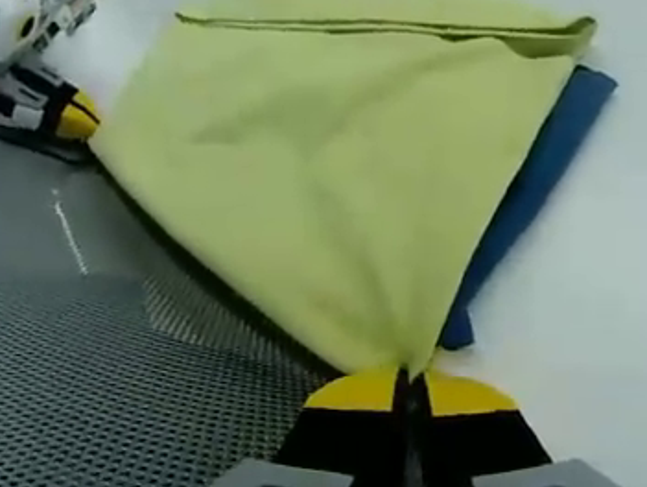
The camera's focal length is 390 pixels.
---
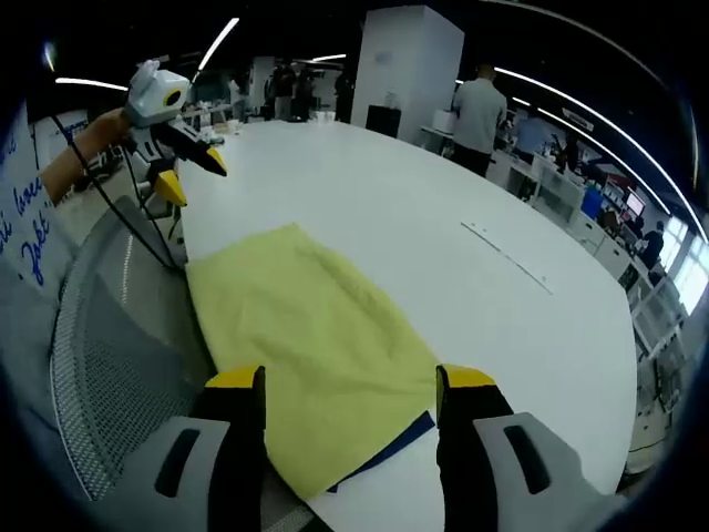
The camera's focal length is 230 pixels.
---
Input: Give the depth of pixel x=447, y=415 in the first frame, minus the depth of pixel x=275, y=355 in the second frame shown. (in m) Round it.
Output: -0.15 m
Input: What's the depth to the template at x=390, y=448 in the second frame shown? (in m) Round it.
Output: 0.17 m
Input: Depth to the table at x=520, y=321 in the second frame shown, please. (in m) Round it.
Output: 0.31 m
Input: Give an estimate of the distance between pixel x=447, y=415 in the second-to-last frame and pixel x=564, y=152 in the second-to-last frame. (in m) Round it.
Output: 0.11 m
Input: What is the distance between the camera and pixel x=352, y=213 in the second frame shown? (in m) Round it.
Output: 0.49 m
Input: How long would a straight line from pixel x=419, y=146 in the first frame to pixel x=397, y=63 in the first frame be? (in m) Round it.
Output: 0.05 m
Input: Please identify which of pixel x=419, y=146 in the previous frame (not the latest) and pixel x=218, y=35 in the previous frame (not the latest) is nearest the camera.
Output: pixel x=419, y=146 in the previous frame (not the latest)
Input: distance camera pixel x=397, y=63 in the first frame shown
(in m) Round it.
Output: 0.17 m
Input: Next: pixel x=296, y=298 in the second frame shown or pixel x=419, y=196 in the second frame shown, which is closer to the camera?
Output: pixel x=296, y=298 in the second frame shown
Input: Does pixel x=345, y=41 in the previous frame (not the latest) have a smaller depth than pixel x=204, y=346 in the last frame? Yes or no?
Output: yes
